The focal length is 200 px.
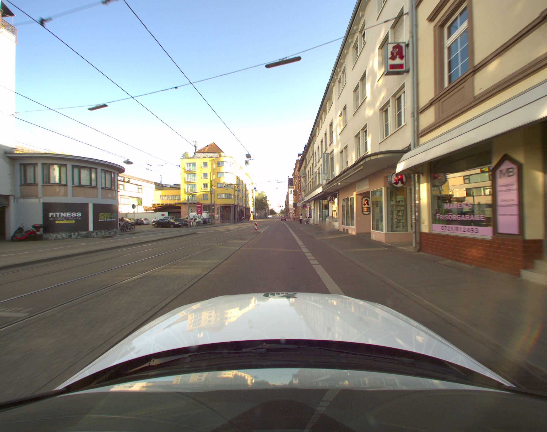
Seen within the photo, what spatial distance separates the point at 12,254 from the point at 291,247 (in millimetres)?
14074

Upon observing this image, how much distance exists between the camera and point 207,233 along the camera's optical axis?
2009 centimetres

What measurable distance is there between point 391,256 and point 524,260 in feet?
9.67

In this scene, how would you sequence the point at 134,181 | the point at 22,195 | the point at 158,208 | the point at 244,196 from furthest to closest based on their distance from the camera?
the point at 244,196 > the point at 158,208 > the point at 134,181 > the point at 22,195

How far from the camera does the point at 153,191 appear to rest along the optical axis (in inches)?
2128

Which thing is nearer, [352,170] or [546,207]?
[546,207]

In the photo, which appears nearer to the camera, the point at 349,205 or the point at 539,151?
the point at 539,151

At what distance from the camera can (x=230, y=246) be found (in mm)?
10196

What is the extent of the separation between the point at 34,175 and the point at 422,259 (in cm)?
2620

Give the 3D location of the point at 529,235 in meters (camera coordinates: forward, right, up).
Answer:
(4.29, 5.28, -0.43)

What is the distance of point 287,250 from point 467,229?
19.6 ft

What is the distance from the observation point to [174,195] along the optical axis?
178 feet

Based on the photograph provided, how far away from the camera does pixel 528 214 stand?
432cm

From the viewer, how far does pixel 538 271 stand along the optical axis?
13.1 ft

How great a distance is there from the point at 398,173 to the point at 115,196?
23593mm

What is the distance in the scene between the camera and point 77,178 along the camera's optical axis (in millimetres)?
17040

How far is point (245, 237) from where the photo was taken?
14.5m

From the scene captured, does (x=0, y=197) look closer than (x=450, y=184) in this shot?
No

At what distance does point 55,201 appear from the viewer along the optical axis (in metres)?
16.1

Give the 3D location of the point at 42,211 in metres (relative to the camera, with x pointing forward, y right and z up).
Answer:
(15.97, -18.32, 0.22)

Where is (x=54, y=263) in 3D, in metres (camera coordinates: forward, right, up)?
(7.76, -8.43, -1.81)

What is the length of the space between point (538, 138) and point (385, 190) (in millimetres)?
5699

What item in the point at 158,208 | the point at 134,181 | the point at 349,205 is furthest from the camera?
the point at 158,208
